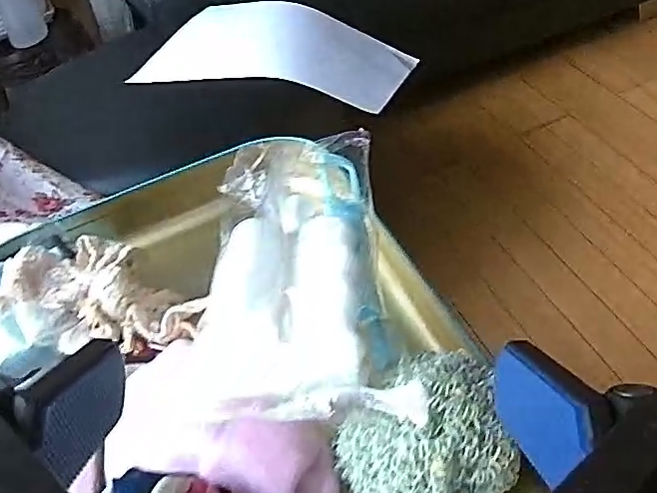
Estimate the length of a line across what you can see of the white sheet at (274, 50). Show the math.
Real span ≈ 26.4 cm
Endpoints: (168, 37), (413, 69)
Span in the image = √((413 - 168)² + (69 - 37)²) = 247 px
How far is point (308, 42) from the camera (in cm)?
73.8
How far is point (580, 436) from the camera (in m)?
0.098
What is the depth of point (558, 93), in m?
1.051
